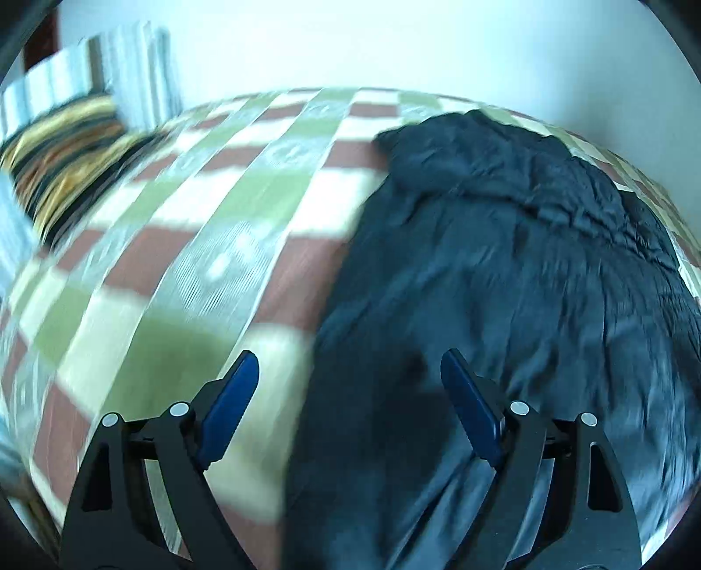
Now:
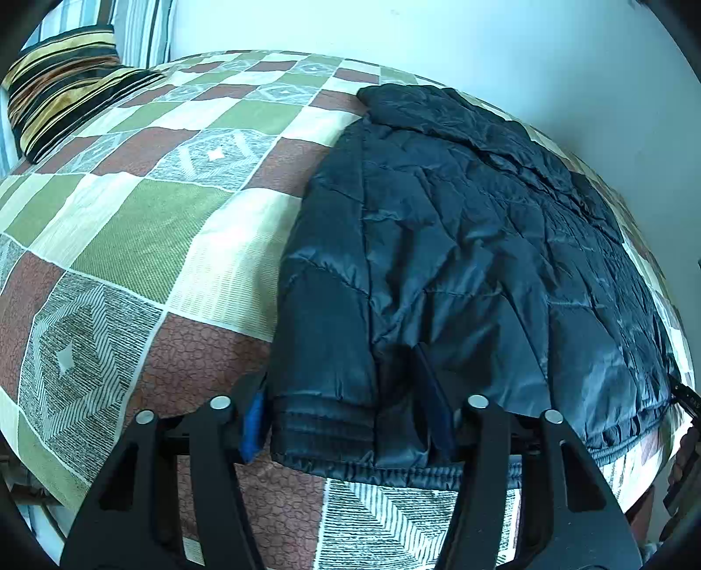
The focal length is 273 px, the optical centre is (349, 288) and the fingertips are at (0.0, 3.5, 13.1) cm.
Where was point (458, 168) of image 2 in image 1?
[503, 250]
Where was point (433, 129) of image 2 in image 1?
[468, 189]
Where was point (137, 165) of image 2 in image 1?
[142, 279]
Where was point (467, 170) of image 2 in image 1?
[515, 249]
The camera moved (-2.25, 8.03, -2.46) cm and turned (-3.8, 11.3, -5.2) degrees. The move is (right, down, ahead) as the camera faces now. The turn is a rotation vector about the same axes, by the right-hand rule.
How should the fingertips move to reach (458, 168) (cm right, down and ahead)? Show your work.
Same point in image 1: (503, 250)
Lens distortion: too large to triangulate
Depth by eye ≈ 22.5 cm
Right of the camera ≈ 10.3 cm
Down from the camera ≈ -11.3 cm
Offset = (right, down, depth) − fingertips = (10.3, -11.3, 22.5) − (0.0, 3.5, 13.1) = (10.3, -14.8, 9.4) cm
Is that point where the fingertips would close? no
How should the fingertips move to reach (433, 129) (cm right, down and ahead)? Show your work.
Same point in image 1: (468, 189)
Lens distortion: too large to triangulate
Depth by eye ≈ 25.6 cm
Right of the camera ≈ 9.4 cm
Down from the camera ≈ -17.7 cm
Offset = (right, down, depth) − fingertips = (9.4, -17.7, 25.6) − (0.0, 3.5, 13.1) = (9.4, -21.2, 12.5) cm
Is that point where the fingertips would close? no
